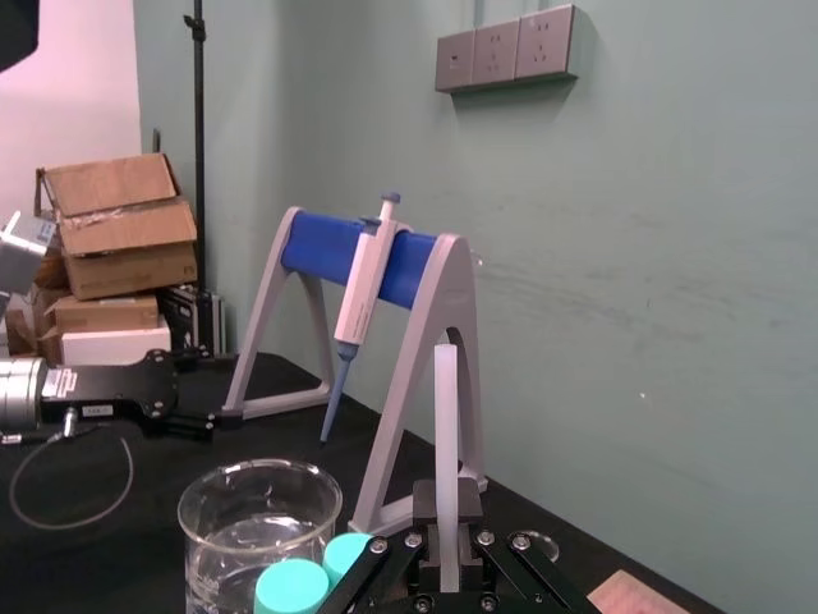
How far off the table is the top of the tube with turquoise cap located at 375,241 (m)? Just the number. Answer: 0.272
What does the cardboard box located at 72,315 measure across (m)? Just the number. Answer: 0.100
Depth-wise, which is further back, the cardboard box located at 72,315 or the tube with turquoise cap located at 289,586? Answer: cardboard box
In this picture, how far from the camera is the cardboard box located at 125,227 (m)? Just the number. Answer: 1.648
